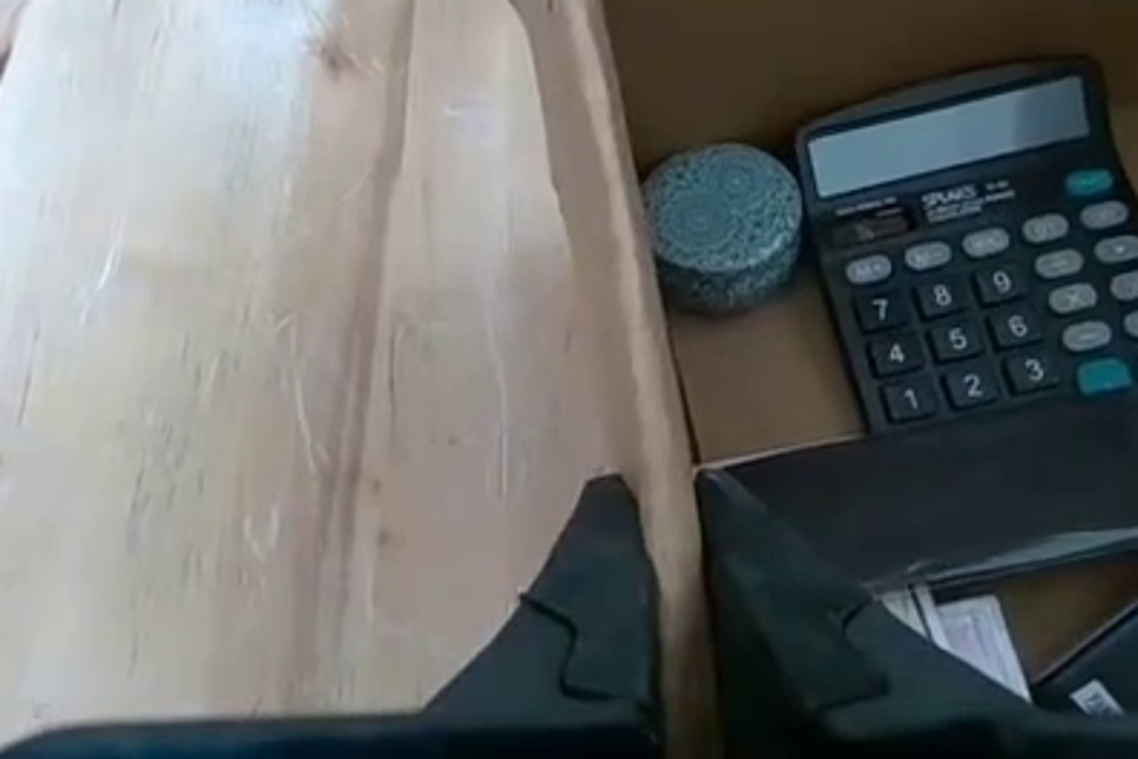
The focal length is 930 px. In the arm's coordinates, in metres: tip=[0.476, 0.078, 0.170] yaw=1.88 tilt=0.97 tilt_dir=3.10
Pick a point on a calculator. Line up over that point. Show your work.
Calculator: at (990, 257)
Going straight down, the gripper lands at: (332, 756)
Error right in the picture ≈ 0.117 m
Error up in the picture ≈ 0.106 m
Picture right, in the arm's axes = (cos(yaw), sin(yaw)) = (cos(1.88), sin(1.88)) = (-0.304, 0.953)
Picture up, in the arm's axes = (-sin(yaw), cos(yaw)) = (-0.953, -0.304)
Move = error right * picture right + error up * picture up = 0.117 * (-0.304, 0.953) + 0.106 * (-0.953, -0.304) = (-0.137, 0.079) m
Goal = tip + move = (0.476, 0.078) + (-0.137, 0.079) = (0.339, 0.157) m
Distance to move = sqrt((-0.137)^2 + 0.079^2) = 0.158 m
Lined up before the move (within 0.02 m)? 0.158 >= 0.02, so no
